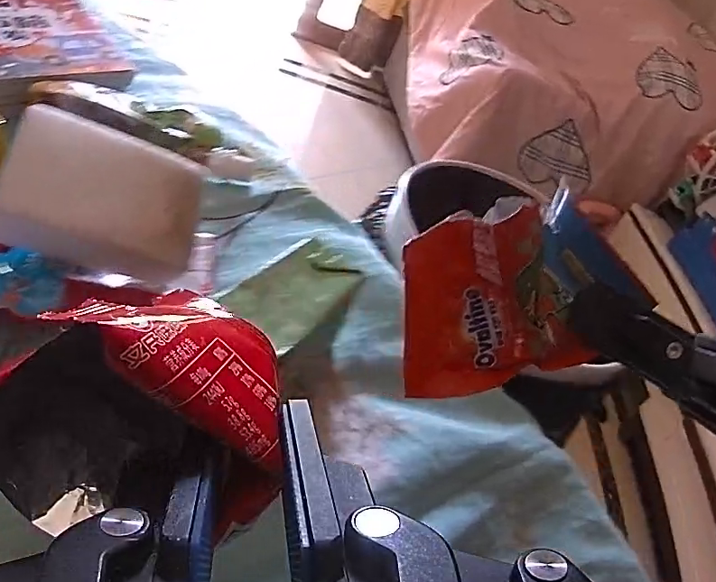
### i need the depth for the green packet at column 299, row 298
Roughly 22.0 centimeters.

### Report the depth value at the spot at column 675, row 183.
Roughly 128.2 centimeters.

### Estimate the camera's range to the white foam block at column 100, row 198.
Roughly 18.1 centimeters.

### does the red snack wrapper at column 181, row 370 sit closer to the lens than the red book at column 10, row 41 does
Yes.

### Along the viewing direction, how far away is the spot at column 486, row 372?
Roughly 17.7 centimeters.

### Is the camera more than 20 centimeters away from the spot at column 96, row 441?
No.

